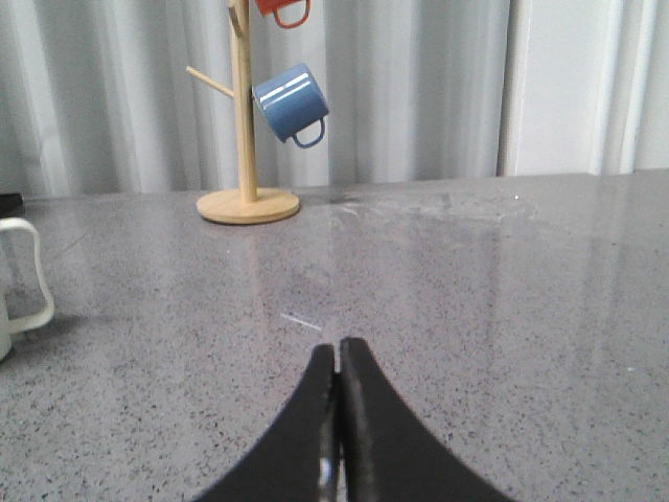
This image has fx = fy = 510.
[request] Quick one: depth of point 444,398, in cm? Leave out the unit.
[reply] 28.9
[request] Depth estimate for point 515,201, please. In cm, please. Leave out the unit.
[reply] 67.4
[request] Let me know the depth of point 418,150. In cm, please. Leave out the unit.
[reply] 82.3
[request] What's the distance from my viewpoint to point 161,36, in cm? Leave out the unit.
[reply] 74.7
